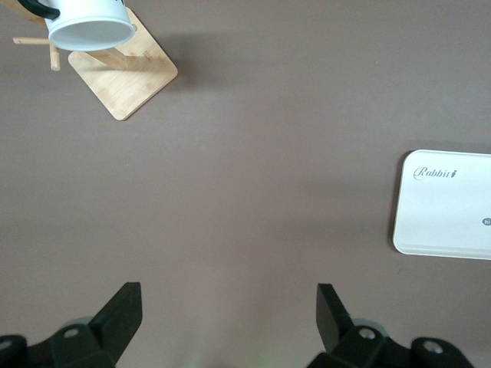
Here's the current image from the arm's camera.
How much farther forward along the tool axis is the handle @ (x=48, y=13) than the fingertips?
=> Estimated 0.153 m.
What lateral offset do the fingertips have to make up to be aligned with the handle @ (x=48, y=13)?
=> That's 0.191 m to the left.
How far must you still advance to be level with the cup?
=> 0.169 m from the fingertips.
Determine the left-right offset of the cup from the fingertips.
=> My estimate is 0.168 m to the left.
